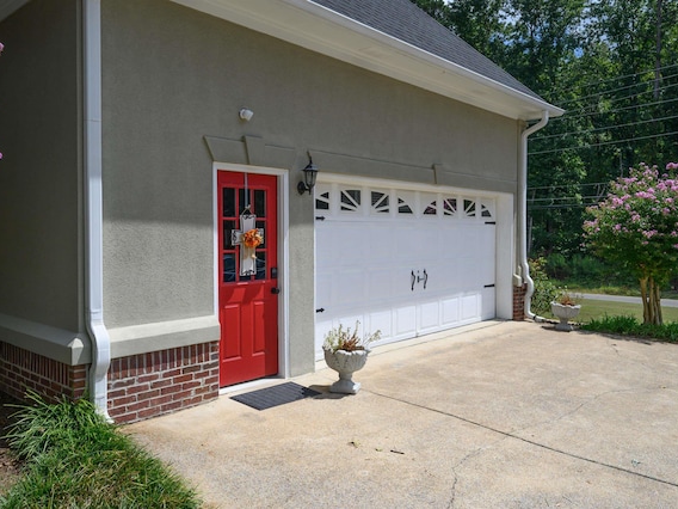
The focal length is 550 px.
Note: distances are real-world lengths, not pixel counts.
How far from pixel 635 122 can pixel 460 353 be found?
916 inches

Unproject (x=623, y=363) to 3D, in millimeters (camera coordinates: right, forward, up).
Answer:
(3714, 7171, -1425)

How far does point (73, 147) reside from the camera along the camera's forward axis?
4.57m

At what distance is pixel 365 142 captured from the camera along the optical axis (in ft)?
23.5

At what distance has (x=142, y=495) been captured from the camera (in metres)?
3.29

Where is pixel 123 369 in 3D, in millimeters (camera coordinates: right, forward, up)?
(-1847, 4652, -987)

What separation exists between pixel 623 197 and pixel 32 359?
9.19 meters

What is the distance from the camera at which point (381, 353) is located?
756cm

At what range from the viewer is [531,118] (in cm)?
1030

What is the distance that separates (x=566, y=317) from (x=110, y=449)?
7.96m

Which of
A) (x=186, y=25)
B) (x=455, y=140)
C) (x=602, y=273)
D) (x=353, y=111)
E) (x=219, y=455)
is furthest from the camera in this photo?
(x=602, y=273)

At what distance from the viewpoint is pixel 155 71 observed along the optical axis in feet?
16.2

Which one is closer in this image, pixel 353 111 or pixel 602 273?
pixel 353 111

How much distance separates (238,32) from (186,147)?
1.39 m

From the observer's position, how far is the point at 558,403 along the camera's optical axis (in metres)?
5.46

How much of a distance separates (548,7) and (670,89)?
752cm

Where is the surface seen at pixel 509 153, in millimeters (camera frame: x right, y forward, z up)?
(3145, 10136, 1866)

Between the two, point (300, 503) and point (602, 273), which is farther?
point (602, 273)

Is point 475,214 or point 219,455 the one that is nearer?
point 219,455

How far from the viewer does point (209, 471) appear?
3.82 metres

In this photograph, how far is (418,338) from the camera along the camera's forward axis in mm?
8470

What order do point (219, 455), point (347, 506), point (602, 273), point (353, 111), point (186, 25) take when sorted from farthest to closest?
point (602, 273), point (353, 111), point (186, 25), point (219, 455), point (347, 506)

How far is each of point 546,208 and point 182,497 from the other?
85.4 feet
